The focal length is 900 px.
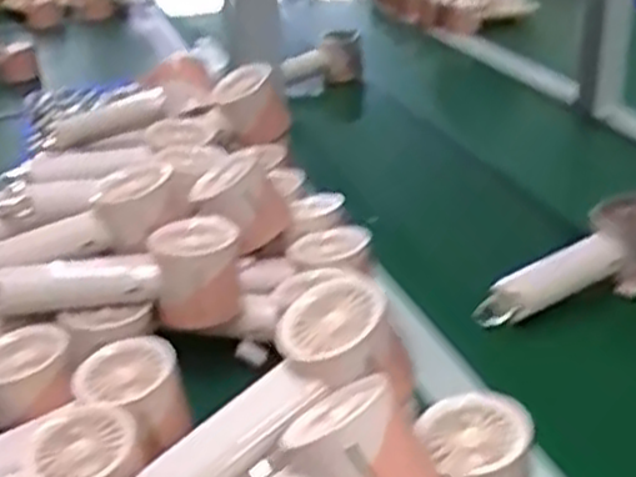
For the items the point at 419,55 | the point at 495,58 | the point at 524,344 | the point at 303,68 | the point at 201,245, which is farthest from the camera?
the point at 419,55

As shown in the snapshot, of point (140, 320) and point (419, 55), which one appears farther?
point (419, 55)

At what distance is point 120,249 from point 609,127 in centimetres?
76.9

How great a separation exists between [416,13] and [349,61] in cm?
34.1

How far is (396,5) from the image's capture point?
1.672 meters

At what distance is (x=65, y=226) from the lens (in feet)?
2.263

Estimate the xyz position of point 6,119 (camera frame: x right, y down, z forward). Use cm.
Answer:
(-41.9, -16.1, 120.8)

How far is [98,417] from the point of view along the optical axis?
52.6 cm

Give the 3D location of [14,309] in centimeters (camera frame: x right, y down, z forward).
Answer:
(-21.5, 5.0, 63.6)

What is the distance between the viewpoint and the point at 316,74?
1.382 metres

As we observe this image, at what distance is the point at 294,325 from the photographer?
0.527 meters

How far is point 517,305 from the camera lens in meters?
0.727

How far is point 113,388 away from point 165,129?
35.7 cm

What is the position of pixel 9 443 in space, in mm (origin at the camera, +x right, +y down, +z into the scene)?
(-186, 124, 542)

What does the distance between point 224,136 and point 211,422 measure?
43.9 centimetres

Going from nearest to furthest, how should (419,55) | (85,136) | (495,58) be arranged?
(85,136) < (495,58) < (419,55)

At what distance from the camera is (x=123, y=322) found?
2.112 feet

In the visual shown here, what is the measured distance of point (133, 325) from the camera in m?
0.648

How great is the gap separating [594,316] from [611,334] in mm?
20

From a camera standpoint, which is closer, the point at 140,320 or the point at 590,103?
the point at 140,320

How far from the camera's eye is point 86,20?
190.5 centimetres

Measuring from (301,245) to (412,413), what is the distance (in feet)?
0.768

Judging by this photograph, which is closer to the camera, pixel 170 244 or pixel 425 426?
pixel 425 426
